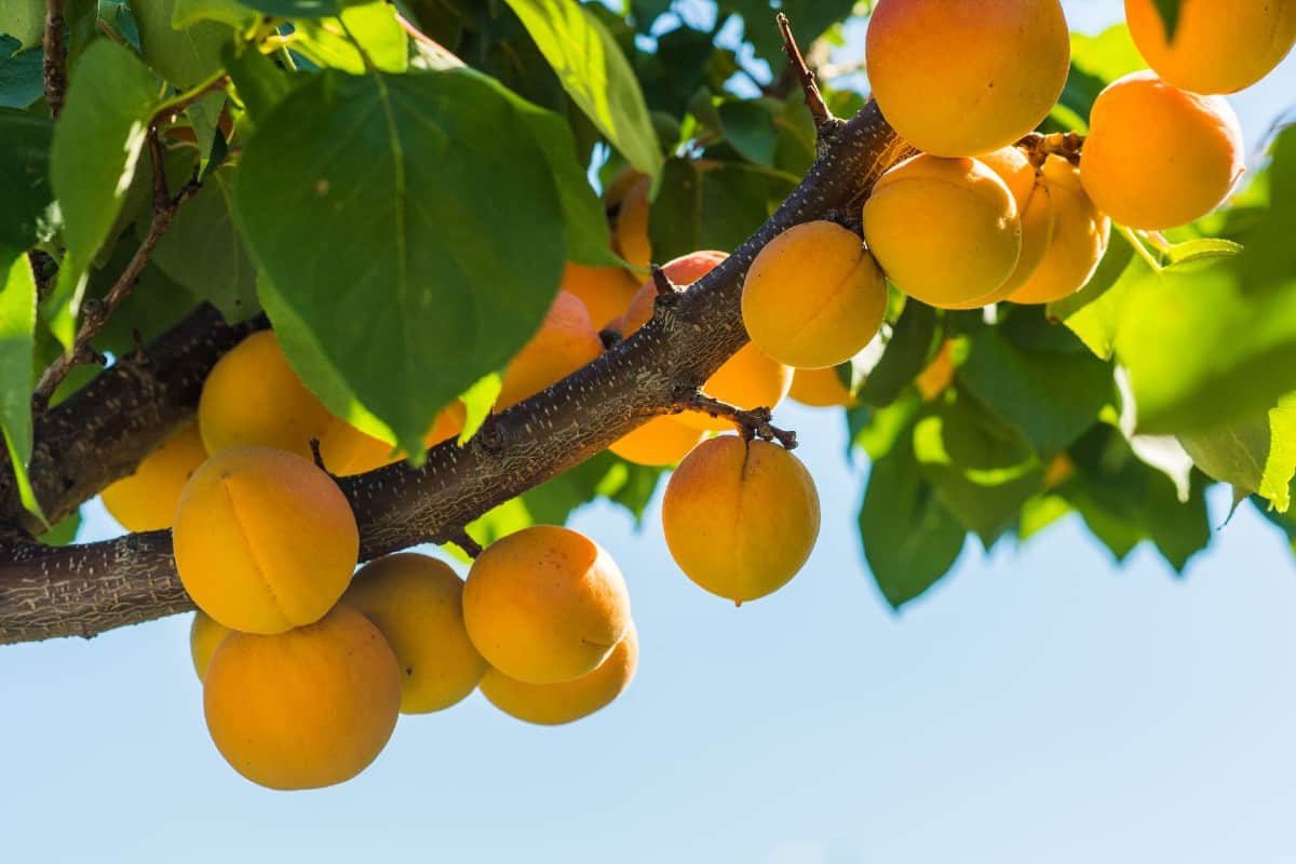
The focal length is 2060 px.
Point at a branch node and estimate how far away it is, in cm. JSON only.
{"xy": [740, 419], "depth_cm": 53.5}
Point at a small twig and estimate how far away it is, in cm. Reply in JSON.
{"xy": [119, 286], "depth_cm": 53.1}
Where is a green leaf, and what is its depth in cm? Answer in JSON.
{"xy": [403, 231], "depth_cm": 41.5}
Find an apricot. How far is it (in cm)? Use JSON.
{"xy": [304, 702], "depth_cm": 52.1}
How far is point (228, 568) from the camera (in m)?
0.501
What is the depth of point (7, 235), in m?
0.474
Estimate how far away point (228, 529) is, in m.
0.501
